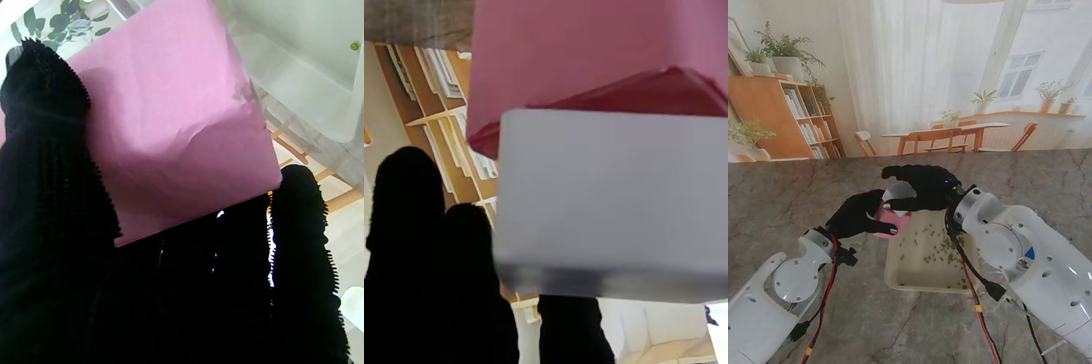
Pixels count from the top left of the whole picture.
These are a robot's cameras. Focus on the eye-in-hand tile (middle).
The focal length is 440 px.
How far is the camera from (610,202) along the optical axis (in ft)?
0.256

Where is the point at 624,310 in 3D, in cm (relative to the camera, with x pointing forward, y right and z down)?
(73.8, 12.5, 21.1)

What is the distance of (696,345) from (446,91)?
69.8cm

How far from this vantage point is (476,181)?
1.708 ft

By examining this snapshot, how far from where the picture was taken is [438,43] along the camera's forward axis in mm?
559

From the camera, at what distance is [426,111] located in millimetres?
516

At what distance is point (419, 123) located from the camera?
49.9cm

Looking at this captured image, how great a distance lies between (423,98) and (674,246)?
0.489m

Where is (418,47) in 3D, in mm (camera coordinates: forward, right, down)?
(554, -165, -172)

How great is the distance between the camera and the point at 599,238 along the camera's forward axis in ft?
0.255

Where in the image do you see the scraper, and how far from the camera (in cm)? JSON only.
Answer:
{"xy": [654, 200], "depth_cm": 7.8}

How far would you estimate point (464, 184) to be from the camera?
1.659 ft

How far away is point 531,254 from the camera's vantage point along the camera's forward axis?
0.080 metres

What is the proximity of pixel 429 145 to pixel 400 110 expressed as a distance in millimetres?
51

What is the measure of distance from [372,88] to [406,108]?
4.3 cm
